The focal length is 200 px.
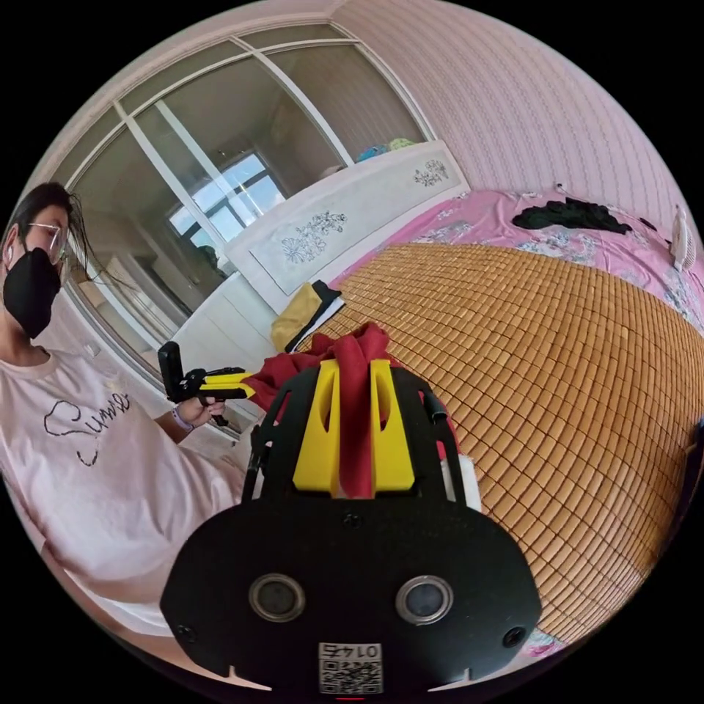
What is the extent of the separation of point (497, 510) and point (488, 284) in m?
0.586

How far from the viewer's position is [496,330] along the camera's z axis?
1.376ft

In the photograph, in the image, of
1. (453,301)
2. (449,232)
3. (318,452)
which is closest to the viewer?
(318,452)

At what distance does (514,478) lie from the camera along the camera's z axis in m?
0.232

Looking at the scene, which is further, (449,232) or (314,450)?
(449,232)

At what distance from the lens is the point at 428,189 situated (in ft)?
3.598

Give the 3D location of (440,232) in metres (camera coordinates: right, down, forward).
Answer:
(0.468, -0.676, 0.914)

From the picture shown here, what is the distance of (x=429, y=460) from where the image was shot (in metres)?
0.063

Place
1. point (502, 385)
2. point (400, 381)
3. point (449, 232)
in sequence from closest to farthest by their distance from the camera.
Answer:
point (400, 381)
point (502, 385)
point (449, 232)

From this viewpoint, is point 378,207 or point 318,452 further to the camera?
point 378,207

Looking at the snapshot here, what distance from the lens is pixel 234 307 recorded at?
1086 mm

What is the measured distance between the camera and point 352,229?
1.045 metres

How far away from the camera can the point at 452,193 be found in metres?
1.165

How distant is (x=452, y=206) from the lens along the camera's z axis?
43.37 inches

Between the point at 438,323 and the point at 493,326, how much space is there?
0.150 meters

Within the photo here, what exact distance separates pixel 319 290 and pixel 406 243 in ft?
1.912

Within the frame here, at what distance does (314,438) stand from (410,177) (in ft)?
5.309

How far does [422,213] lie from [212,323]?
1.551 meters

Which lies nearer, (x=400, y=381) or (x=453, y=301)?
(x=400, y=381)

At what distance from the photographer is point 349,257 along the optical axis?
1106mm

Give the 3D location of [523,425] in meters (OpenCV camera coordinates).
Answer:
(0.299, 0.114, 0.272)

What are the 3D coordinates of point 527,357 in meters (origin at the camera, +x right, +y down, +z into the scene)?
(0.368, -0.005, 0.339)

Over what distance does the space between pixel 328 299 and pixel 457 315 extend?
1.620 ft
